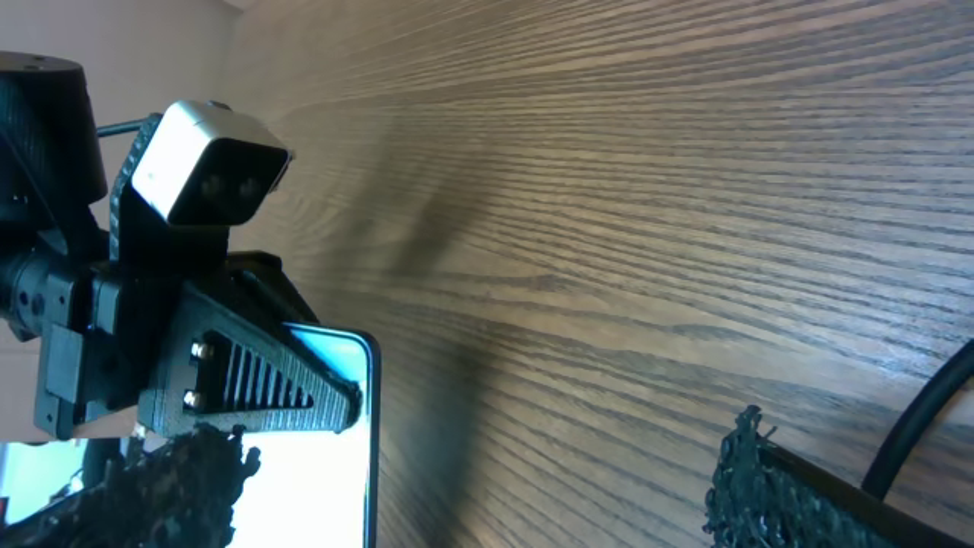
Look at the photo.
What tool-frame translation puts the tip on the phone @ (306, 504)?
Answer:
left: 7.3 cm, down: 10.0 cm and forward: 7.2 cm
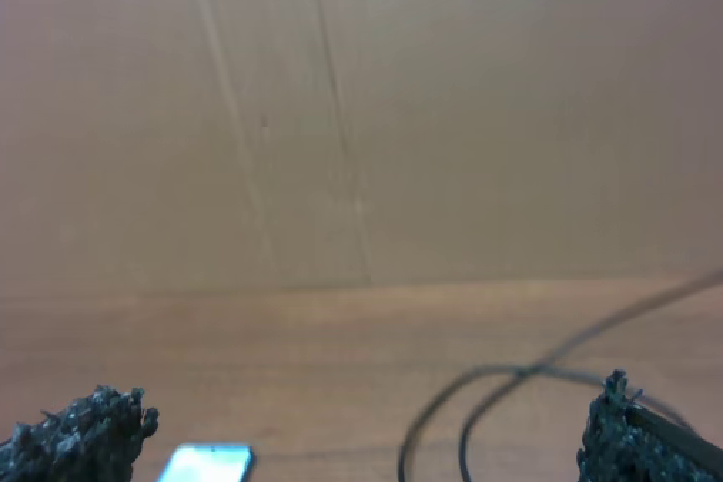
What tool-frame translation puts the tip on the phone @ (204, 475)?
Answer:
left: 13.6 cm, down: 26.2 cm and forward: 19.5 cm
